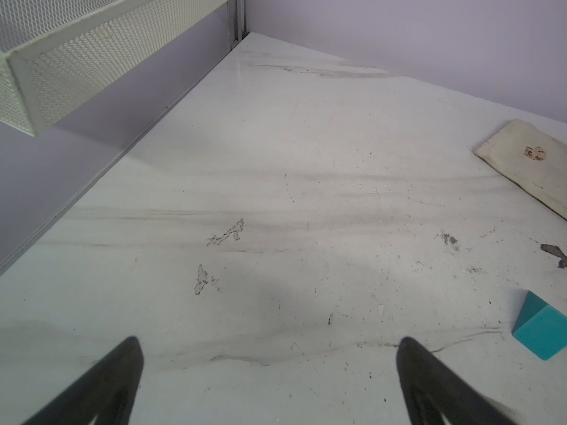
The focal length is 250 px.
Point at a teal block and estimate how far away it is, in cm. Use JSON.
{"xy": [545, 331], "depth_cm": 22.9}
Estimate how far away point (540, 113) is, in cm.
43.9
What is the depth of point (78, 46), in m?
0.139
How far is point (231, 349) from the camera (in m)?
0.222
